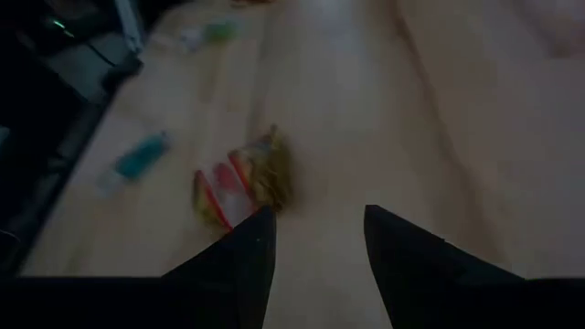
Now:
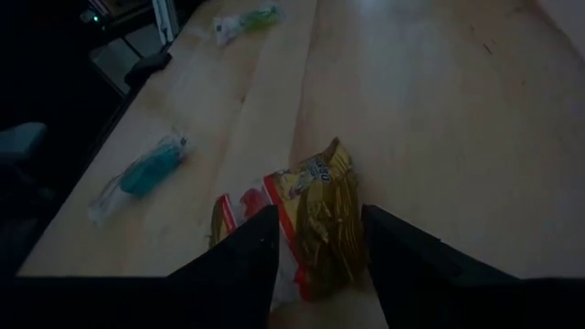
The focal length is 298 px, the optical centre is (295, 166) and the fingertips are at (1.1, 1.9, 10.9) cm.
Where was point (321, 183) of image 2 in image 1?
[265, 153]
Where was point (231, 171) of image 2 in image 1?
[204, 152]
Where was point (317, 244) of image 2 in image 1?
[262, 187]
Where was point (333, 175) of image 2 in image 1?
[273, 148]
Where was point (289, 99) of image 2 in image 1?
[243, 98]
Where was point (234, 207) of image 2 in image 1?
[209, 177]
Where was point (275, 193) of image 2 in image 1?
[236, 162]
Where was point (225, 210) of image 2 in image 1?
[203, 180]
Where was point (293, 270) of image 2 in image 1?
[248, 206]
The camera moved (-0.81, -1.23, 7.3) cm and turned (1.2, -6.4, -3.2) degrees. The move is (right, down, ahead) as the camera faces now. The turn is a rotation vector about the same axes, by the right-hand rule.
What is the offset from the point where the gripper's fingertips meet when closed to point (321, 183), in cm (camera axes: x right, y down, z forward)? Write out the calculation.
Match in image 1: (265, 153)
Lens distortion: small
Corrected for the turn = (265, 153) rotated by (-1.2, 6.4, 3.2) degrees = (299, 159)
Disparity in y = 159 − 183 = -24 px
Pixels from centre = 159 − 166 = -7 px
Depth = (focal length × move down − pixels from centre × move ahead) / disparity = (298 × (-1.23) − (-7) × 7.3) / (-24) = (-366.54 − (-51.1)) / (-24) = -315.44 / (-24) = 13.1 cm
Right of the camera = (x − centre x) × depth / focal length = (321 − 295) × 13.1 / 298 = 1.1 cm
Down from the camera = (y − centre y) × depth / focal length = (183 − 166) × 13.1 / 298 = 0.7 cm
From the fingertips = (right, down, depth) − fingertips = (1.1, 0.7, 13.1) − (1.1, 1.9, 10.9) = (0.0, -1.2, 2.2) cm
Would the fingertips close on that exact spot? no
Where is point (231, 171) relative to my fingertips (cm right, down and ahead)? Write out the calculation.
Match in image 1: (204, 152)
Lens distortion: small
Corrected for the turn = (204, 152) rotated by (-1.2, 6.4, 3.2) degrees = (240, 155)
Disparity in y = 155 − 171 = -16 px
Pixels from centre = 155 − 166 = -11 px
Depth = (focal length × move down − pixels from centre × move ahead) / disparity = (298 × (-1.23) − (-11) × 7.3) / (-16) = (-366.54 − (-80.3)) / (-16) = -286.24 / (-16) = 17.9 cm
Right of the camera = (x − centre x) × depth / focal length = (231 − 295) × 17.9 / 298 = -3.8 cm
Down from the camera = (y − centre y) × depth / focal length = (171 − 166) × 17.9 / 298 = 0.3 cm
From the fingertips = (right, down, depth) − fingertips = (-3.8, 0.3, 17.9) − (1.1, 1.9, 10.9) = (-4.9, -1.6, 7.0) cm
Would the fingertips close on that exact spot? no
